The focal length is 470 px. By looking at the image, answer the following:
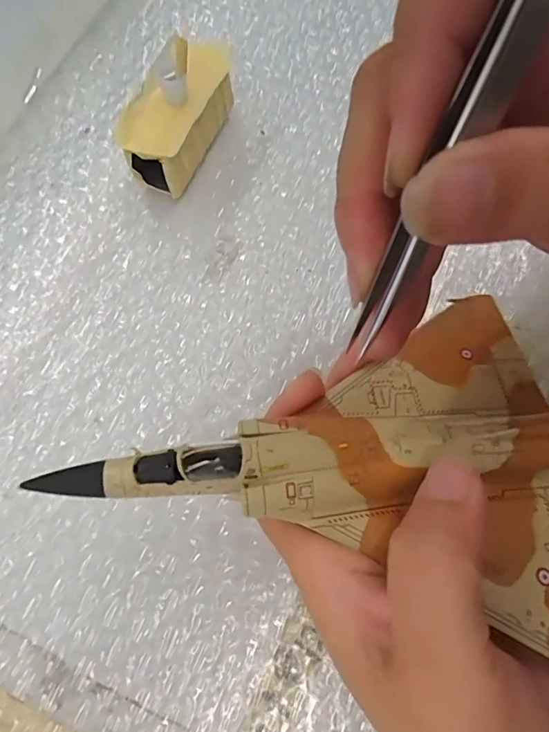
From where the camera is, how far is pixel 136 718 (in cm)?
15.3

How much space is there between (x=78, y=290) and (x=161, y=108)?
0.298ft

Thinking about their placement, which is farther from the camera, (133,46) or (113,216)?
(133,46)

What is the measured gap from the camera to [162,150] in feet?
0.674

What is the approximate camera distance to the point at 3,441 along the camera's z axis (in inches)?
7.39

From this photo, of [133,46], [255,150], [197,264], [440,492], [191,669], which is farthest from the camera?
[133,46]

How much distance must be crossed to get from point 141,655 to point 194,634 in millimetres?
19

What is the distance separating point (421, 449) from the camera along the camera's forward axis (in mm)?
131

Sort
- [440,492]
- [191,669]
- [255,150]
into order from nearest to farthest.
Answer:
[440,492] → [191,669] → [255,150]

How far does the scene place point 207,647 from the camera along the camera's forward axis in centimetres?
15.9

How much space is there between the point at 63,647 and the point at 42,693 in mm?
14

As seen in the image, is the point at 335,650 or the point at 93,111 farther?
the point at 93,111

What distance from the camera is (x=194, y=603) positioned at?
164 millimetres

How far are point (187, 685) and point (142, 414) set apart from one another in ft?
0.315

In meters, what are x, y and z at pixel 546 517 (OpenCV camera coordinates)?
(0.081, 0.045, 0.138)

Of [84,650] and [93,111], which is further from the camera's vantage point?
[93,111]

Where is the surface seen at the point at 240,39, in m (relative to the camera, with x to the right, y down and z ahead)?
(-0.020, -0.186, 0.267)

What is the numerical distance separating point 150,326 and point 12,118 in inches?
6.05

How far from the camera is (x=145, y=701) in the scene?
15.6cm

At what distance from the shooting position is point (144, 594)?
16.6 centimetres

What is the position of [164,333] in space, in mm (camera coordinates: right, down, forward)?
(-48, -14, 202)

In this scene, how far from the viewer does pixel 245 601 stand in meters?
0.164

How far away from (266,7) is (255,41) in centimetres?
2.7
